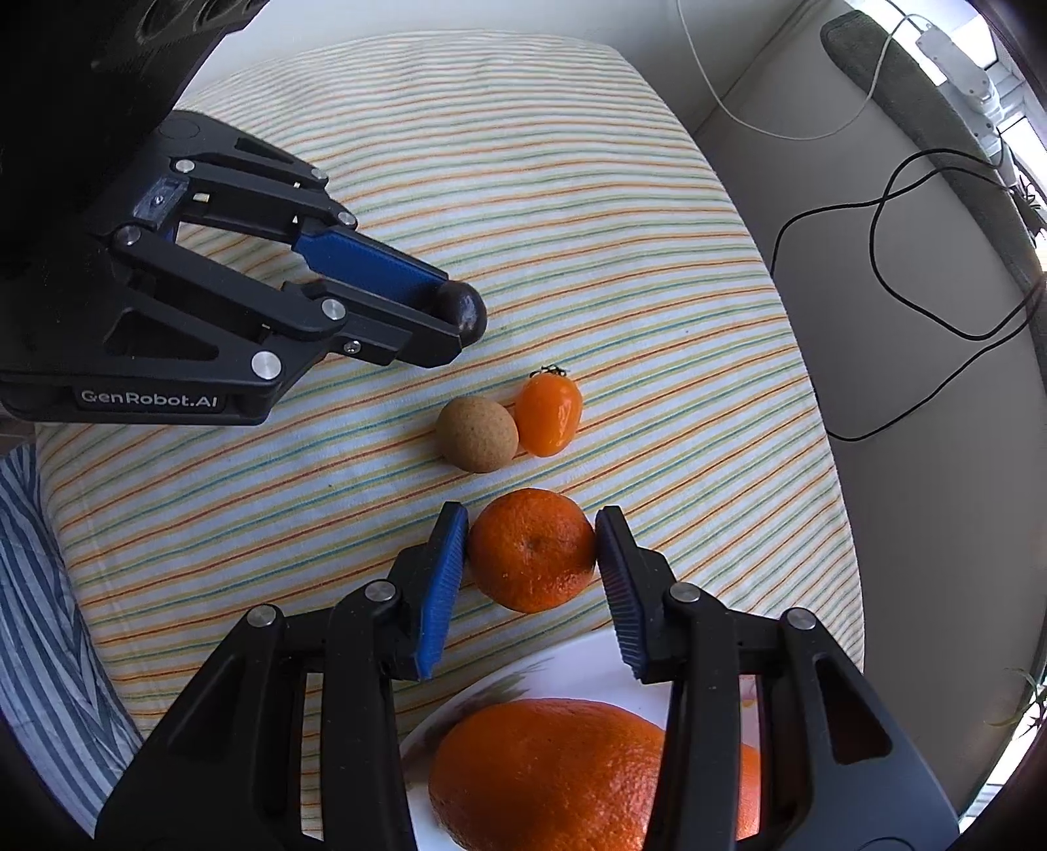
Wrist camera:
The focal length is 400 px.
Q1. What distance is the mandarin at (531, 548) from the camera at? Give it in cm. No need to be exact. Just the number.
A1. 11

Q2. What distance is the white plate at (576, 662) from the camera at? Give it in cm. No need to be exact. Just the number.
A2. 12

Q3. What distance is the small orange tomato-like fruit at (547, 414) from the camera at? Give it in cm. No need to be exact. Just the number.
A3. 14

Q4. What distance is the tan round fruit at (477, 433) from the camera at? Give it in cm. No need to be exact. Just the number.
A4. 13

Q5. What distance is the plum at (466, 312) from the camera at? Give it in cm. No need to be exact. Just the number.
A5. 13

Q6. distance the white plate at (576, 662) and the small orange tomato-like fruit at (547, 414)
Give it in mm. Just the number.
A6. 89

